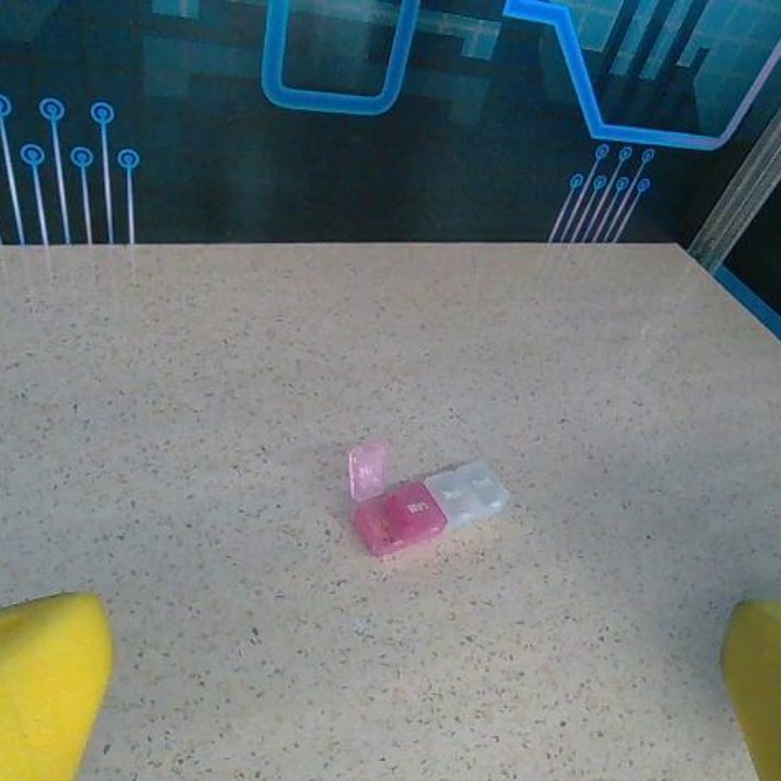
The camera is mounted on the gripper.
Question: Would lining up on the pink lid located at [369, 455] mean heading right?
(a) Yes
(b) No
Answer: b

Question: How far is the pill organizer located at [414, 512] from the end effector fingertips?
(a) 63.8 centimeters
(b) 36.0 centimeters
(c) 113.1 centimeters
(d) 200.7 centimeters
Answer: b

Question: Along the gripper's pointing direction, would the pink lid located at [369, 455] lie beyond a 10 centimeters advance?
(a) Yes
(b) No
Answer: a

